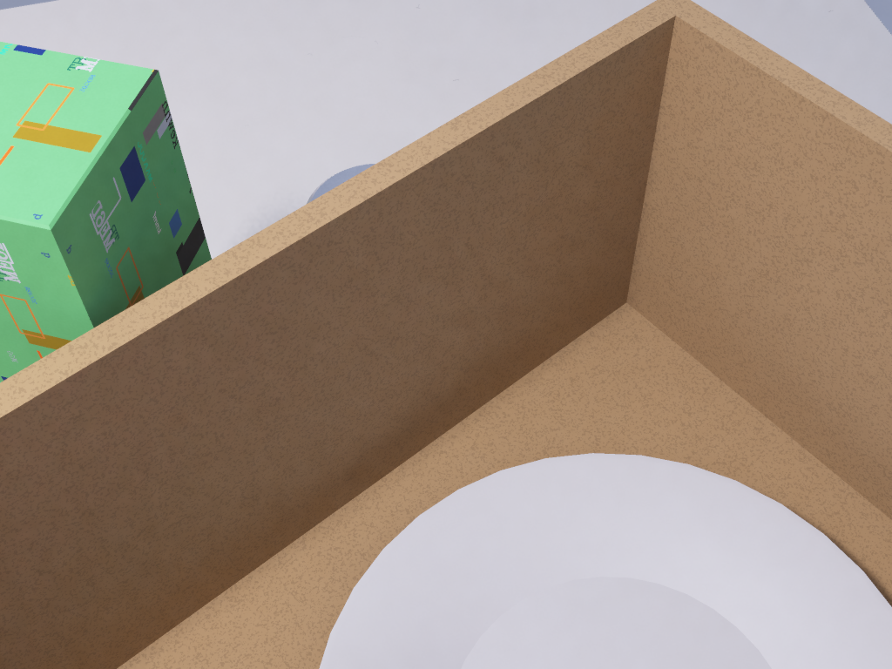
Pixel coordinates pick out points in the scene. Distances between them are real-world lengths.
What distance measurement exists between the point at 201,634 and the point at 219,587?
0.063 feet

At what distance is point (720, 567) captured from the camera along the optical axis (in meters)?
0.448

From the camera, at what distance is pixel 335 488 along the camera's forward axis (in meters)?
0.464

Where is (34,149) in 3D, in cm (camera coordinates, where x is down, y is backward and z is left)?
(-5.3, -32.0, 11.8)

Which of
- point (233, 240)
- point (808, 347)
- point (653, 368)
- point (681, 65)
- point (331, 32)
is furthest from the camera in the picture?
point (331, 32)

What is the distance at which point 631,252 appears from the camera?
0.512m

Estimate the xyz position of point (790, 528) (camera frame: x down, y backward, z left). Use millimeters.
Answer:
(77, -448, -138)

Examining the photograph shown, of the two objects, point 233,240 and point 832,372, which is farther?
point 233,240

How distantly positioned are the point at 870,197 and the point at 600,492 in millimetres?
160

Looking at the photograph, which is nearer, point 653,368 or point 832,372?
point 832,372

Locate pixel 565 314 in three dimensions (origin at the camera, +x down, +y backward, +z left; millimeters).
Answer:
(-9, -507, -54)

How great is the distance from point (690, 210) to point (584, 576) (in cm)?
15.7

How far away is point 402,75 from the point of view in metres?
0.654

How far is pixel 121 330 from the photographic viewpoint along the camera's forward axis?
12.87 inches

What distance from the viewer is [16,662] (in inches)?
15.30

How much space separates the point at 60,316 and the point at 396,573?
17.3cm

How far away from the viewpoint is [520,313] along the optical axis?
0.476m

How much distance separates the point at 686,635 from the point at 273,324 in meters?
0.205

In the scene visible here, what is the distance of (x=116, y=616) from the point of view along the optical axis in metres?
0.413

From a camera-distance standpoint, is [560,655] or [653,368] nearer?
[560,655]

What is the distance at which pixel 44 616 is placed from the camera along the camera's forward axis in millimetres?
383

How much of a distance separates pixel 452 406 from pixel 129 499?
0.526ft

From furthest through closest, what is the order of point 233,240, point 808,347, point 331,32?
point 331,32 → point 233,240 → point 808,347
